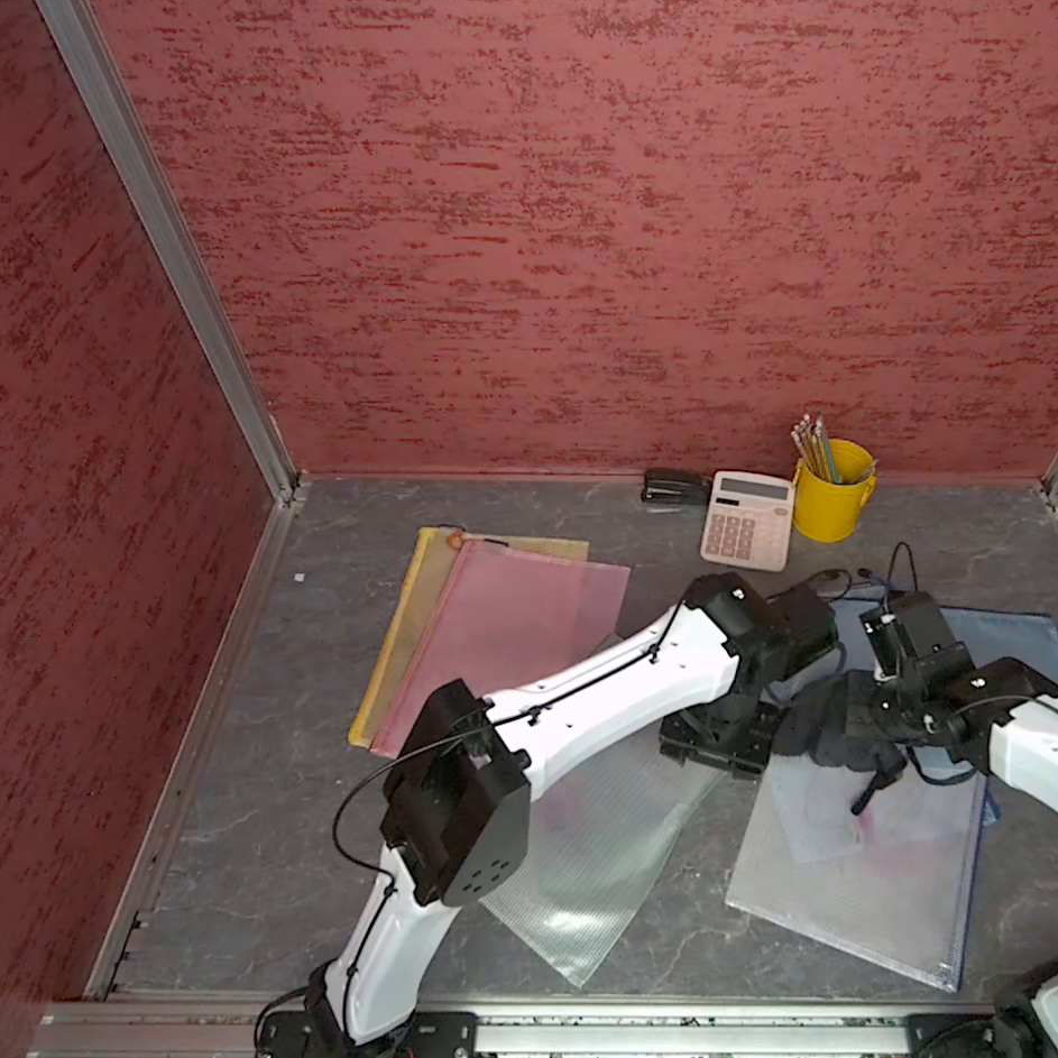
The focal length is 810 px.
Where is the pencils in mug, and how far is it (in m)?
(811, 439), 1.056 m
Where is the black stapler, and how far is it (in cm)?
(663, 489), 120.4 cm
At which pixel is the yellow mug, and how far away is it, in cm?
(827, 508), 112.3 cm
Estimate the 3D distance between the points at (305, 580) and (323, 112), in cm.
57.7
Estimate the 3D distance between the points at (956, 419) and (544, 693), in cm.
87.8
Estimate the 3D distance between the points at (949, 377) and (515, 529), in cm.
64.2
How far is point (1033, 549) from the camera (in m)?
1.177
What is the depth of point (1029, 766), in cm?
56.2
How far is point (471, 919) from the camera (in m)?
0.835
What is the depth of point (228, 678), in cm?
105.1
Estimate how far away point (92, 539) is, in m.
0.834
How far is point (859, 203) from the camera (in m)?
0.921
